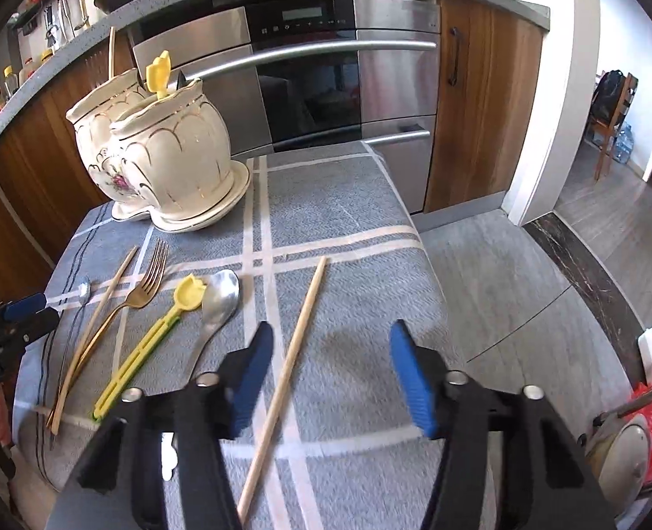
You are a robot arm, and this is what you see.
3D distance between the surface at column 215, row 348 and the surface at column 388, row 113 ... 56 cm
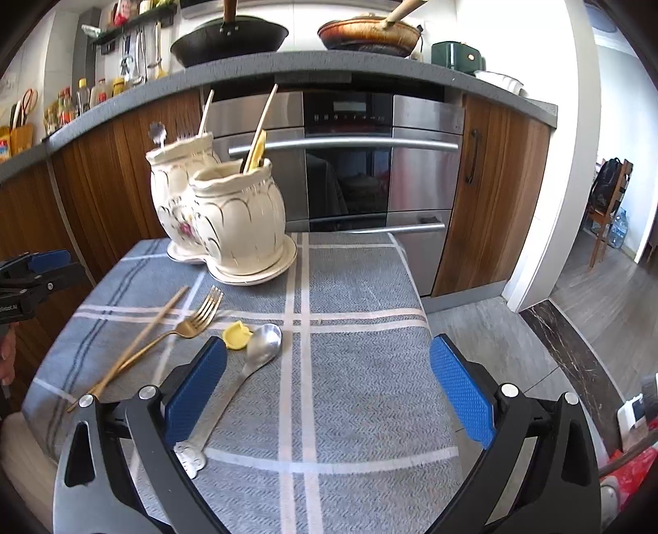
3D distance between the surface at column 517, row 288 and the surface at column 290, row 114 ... 102 cm
